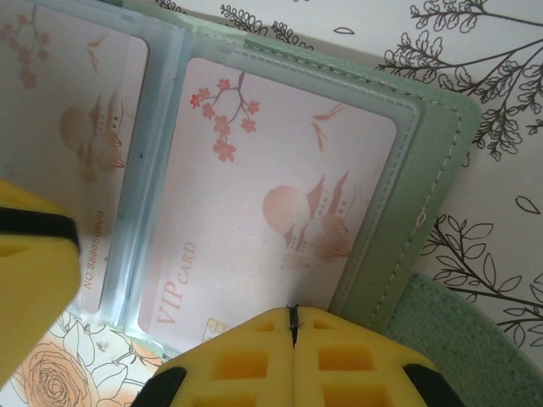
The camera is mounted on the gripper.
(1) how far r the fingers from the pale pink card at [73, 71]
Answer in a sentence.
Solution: The distance from the fingertips to the pale pink card at [73, 71] is 9.6 cm.
